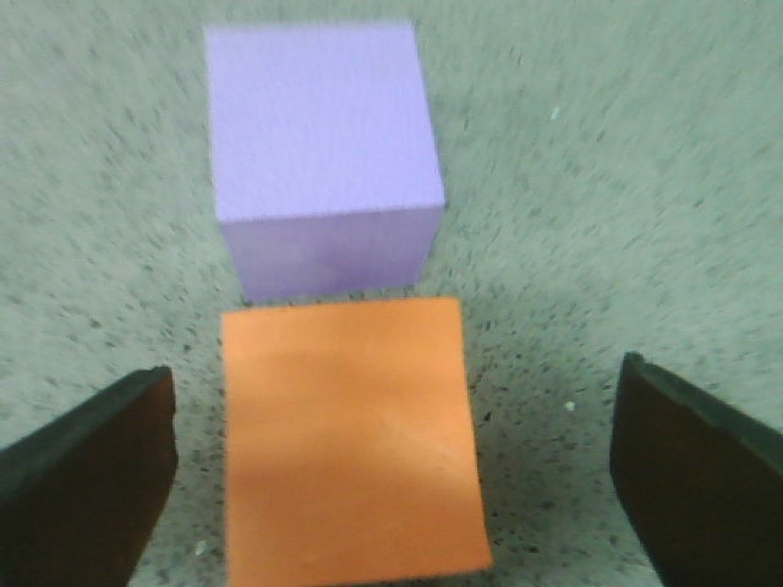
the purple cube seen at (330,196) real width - 6.0 cm
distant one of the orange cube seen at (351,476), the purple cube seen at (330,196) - The purple cube
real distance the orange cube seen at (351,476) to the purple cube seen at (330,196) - 7.0 cm
